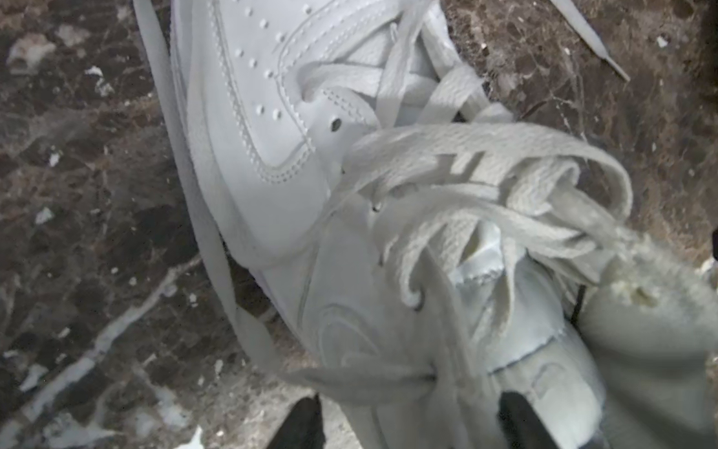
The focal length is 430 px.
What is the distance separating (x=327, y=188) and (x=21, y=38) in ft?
0.466

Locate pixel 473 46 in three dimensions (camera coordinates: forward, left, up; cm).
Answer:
(20.7, -5.8, 8.4)

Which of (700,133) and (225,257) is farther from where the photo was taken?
(700,133)

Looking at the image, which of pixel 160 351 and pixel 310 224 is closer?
pixel 310 224

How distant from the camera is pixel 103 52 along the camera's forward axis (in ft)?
0.582

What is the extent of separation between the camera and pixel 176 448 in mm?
175

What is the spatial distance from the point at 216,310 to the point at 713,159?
0.271m

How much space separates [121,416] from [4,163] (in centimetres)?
9.5

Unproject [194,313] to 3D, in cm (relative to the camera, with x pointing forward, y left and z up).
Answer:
(17.8, 6.1, -3.0)

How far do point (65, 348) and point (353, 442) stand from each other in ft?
0.360

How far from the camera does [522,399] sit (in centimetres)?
9.1

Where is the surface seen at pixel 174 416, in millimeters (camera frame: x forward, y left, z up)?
(176, 65, -64)

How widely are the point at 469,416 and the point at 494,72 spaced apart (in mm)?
169

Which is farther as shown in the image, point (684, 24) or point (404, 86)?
point (684, 24)

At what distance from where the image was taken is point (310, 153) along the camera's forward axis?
12.5cm

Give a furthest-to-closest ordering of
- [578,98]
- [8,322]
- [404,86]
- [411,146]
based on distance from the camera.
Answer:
[578,98] → [8,322] → [404,86] → [411,146]

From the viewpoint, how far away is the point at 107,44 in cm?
17.8

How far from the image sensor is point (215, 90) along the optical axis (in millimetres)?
137

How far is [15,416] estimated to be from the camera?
16.7 cm

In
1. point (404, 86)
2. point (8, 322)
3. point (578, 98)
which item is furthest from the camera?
point (578, 98)

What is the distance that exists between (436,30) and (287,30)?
0.151 ft

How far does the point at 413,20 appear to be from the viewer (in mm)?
126

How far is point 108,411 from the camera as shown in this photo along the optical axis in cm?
17.2
